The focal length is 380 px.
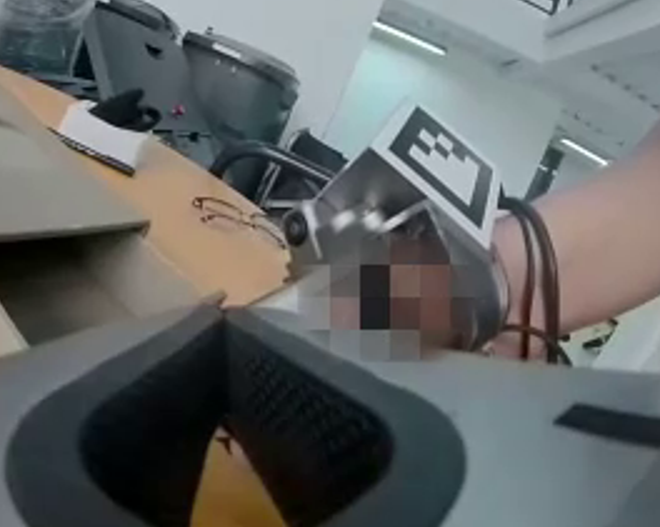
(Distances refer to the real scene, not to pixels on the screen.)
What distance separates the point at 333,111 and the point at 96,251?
96.78 inches

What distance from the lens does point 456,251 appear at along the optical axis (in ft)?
0.519

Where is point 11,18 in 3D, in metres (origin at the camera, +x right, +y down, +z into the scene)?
(-1.000, -0.707, 0.725)

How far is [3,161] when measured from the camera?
173 millimetres

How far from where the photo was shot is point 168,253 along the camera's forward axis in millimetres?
371

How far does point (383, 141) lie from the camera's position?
0.156 m

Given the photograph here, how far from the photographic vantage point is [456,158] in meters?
0.177

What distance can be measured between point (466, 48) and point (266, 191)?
4564mm

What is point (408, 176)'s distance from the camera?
15.4cm

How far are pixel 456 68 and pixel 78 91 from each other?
5352 mm

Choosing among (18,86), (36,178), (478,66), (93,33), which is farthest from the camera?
(478,66)

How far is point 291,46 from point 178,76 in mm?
1515

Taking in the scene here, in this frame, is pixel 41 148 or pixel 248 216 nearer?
pixel 41 148

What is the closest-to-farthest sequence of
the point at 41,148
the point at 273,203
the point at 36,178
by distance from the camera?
the point at 36,178
the point at 41,148
the point at 273,203

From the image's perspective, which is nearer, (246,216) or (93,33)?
(246,216)

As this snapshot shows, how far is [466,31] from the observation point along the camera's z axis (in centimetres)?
365.4

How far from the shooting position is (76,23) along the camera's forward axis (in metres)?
1.002

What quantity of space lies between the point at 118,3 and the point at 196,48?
0.518 m

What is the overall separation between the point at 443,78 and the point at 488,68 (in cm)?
69.6

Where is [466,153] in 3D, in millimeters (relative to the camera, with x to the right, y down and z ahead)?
(69, -50, 184)

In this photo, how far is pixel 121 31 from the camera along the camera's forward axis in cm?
76.0

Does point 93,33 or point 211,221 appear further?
point 93,33

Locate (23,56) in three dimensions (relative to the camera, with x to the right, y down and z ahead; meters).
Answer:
(-1.026, -0.632, 0.851)
